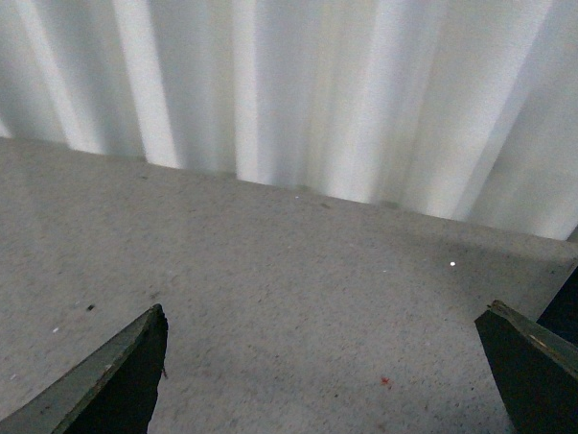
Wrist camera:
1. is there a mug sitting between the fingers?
no, there's no mug there.
2. What distance is the spot at 575,307 from the robot's fingertips (mm)?
310 millimeters.
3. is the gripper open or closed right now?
it's open, with a wide gap between the two fingers.
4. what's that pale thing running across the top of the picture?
it looks like a whitish curtain or sheet with vertical folds.
